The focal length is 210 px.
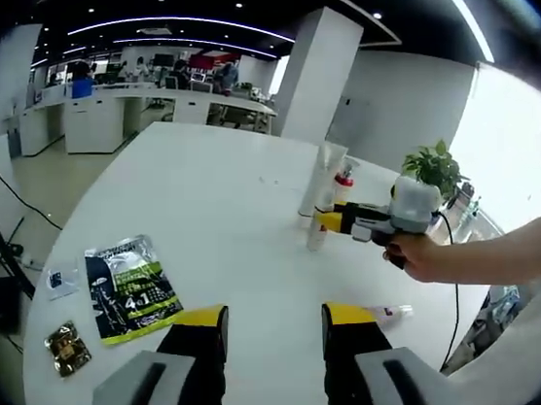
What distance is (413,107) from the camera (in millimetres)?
2052

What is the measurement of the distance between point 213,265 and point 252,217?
0.150 m

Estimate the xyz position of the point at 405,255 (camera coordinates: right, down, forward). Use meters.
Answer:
(0.216, 0.083, 0.271)

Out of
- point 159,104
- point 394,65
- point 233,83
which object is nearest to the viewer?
point 394,65

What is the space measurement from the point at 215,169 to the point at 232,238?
10.74 inches

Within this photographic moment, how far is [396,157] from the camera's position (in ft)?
7.776

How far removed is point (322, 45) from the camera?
2.028 m

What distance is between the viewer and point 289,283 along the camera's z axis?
29.2 cm

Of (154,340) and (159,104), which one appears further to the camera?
(159,104)

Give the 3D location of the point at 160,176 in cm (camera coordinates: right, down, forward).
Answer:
(-26.7, -6.6, 44.6)

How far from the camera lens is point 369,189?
790mm

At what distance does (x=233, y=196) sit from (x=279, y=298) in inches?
10.24

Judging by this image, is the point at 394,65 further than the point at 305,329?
Yes

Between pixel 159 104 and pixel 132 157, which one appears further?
pixel 159 104

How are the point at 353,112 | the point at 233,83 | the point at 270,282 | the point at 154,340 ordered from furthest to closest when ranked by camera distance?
the point at 233,83 → the point at 353,112 → the point at 270,282 → the point at 154,340

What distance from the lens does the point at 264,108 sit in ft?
8.252

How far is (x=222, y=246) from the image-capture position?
32.1cm

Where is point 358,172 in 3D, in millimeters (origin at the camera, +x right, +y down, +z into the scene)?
(446, -157, 972)

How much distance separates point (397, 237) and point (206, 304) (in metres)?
0.286

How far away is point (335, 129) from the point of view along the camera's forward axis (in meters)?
3.452

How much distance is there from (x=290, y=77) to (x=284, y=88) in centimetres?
20.1

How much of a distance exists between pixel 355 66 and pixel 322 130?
165.9cm

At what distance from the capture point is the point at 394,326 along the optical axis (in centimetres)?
25.0
